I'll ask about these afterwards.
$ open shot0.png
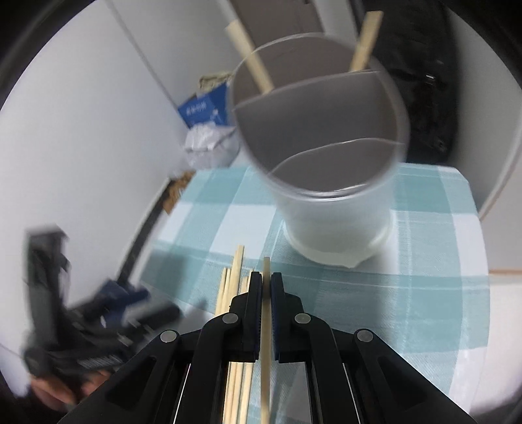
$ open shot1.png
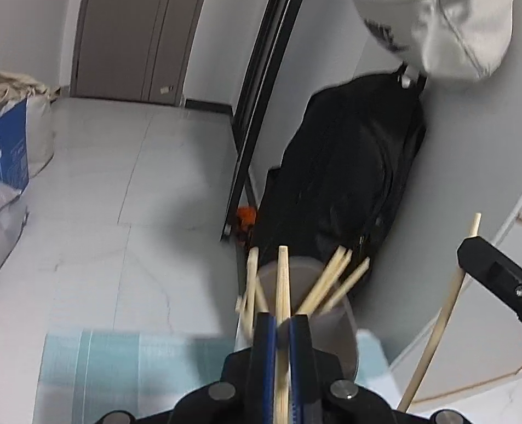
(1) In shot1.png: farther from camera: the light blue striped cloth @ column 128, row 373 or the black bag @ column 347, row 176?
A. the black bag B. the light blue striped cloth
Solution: A
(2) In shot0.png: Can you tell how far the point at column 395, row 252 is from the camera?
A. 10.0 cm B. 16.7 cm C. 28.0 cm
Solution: B
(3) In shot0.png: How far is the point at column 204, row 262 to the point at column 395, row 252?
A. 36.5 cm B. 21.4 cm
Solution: B
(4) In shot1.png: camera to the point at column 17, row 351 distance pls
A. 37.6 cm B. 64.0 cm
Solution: B
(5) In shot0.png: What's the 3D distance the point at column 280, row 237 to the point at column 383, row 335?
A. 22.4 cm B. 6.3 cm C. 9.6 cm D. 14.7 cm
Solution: D
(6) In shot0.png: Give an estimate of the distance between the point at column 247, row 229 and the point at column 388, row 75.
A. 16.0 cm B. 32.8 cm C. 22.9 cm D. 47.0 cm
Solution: B
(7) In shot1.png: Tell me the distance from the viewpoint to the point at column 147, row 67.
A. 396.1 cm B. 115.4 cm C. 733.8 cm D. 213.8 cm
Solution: D
